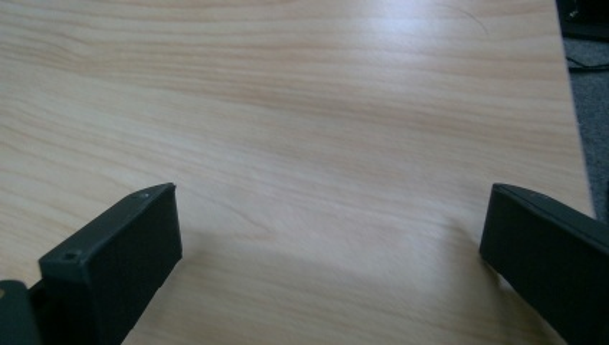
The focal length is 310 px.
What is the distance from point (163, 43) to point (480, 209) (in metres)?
0.149

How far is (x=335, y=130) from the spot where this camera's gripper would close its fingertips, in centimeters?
2.4

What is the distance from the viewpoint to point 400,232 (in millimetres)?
101

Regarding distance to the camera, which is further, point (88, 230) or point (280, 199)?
point (280, 199)

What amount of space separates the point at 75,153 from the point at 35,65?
5.8 centimetres

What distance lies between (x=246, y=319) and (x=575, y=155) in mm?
126

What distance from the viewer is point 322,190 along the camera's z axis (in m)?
0.108

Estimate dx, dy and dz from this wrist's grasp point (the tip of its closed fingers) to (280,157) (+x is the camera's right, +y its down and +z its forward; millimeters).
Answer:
(-17, -12, 3)

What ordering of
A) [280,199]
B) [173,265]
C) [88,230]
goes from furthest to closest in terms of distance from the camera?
[280,199] > [173,265] > [88,230]

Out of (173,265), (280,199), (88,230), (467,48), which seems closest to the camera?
(88,230)

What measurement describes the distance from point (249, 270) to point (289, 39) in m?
0.103

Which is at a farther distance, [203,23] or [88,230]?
[203,23]

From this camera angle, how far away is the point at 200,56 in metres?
0.139

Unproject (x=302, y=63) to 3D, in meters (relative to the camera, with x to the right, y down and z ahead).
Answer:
(-0.001, -0.047, 0.136)

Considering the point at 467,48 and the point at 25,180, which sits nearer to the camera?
the point at 25,180

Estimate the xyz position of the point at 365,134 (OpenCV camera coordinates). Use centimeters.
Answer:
(2.3, -1.4, 11.8)

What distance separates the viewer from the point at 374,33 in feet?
0.469

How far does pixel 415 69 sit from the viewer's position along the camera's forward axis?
0.433 feet

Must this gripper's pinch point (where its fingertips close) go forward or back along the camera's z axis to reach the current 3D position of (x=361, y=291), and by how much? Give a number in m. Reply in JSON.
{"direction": "back", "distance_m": 0.019}

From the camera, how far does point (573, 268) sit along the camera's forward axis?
61mm

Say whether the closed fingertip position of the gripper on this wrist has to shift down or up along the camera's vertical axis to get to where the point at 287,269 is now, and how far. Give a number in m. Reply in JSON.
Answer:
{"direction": "down", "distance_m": 0.024}

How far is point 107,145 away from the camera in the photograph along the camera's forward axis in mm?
119

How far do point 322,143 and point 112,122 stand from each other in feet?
0.276

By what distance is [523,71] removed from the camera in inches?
5.13

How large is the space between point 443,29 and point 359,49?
0.135 feet

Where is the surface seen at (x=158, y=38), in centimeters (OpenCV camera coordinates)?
(-6.8, -6.3, 14.6)

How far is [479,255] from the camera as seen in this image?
0.318ft
